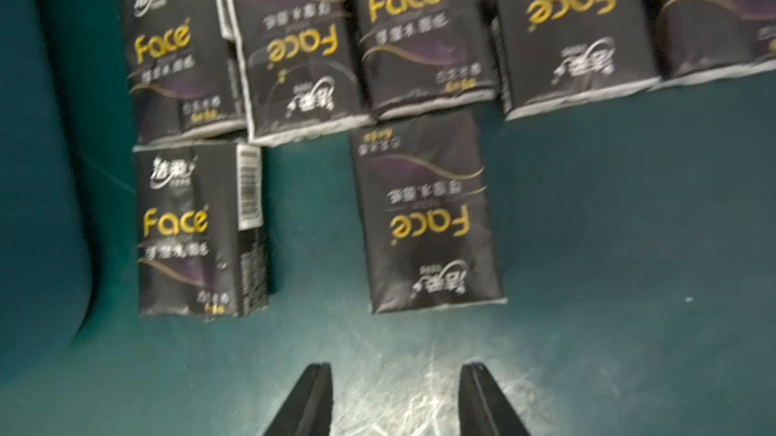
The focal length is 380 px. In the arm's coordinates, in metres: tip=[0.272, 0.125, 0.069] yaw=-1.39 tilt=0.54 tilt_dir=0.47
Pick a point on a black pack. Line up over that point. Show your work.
Black pack: pixel (432, 266)
Where the gripper would land: (406, 320)
Error right in the picture ≈ 0.011 m
Error up in the picture ≈ 0.024 m
Picture right, in the arm's axes = (cos(yaw), sin(yaw)) = (cos(-1.39), sin(-1.39)) = (0.180, -0.984)
Picture up, in the arm's axes = (-sin(yaw), cos(yaw)) = (0.984, 0.180)
Move = error right * picture right + error up * picture up = 0.011 * (0.180, -0.984) + 0.024 * (0.984, 0.180) = (0.026, -0.007) m
New position = tip + move = (0.272, 0.125) + (0.026, -0.007) = (0.298, 0.118) m
Length of the move = sqrt(0.026^2 + (-0.007)^2) = 0.027 m
Lined up already (within 0.02 m)? 0.027 >= 0.02, so no
